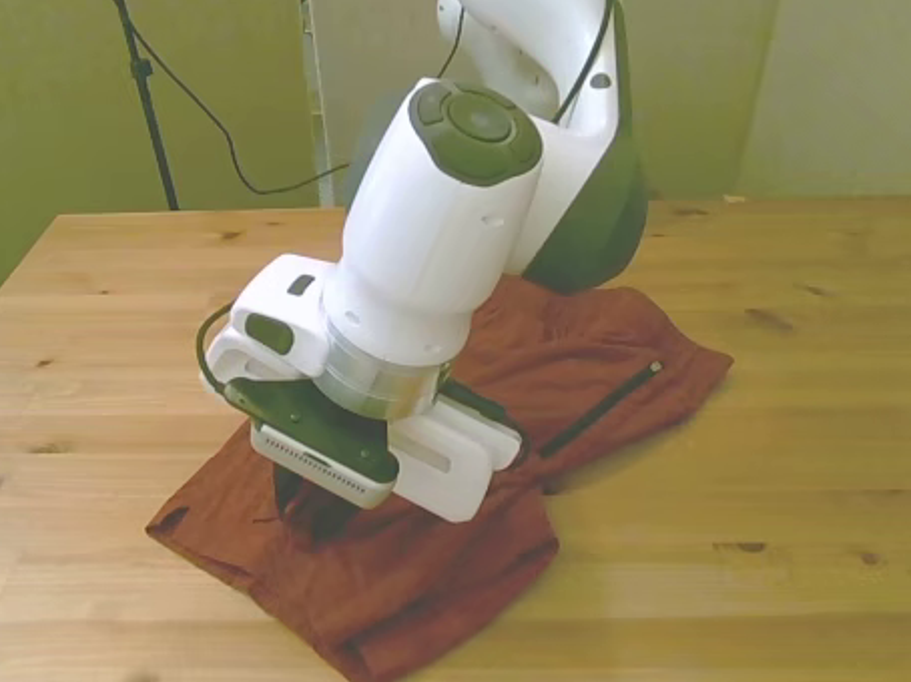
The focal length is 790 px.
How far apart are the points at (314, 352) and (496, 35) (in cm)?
31.0
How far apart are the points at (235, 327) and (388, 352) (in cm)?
10.7
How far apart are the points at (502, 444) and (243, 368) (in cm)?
16.7
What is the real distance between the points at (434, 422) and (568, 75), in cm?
26.8
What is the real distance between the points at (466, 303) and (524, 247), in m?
0.079
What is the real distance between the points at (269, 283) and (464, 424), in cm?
14.3
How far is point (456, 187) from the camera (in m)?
0.367
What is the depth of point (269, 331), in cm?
45.7
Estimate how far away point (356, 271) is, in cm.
41.5
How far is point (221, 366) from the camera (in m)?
0.504
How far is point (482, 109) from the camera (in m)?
0.390
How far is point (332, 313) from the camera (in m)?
0.433
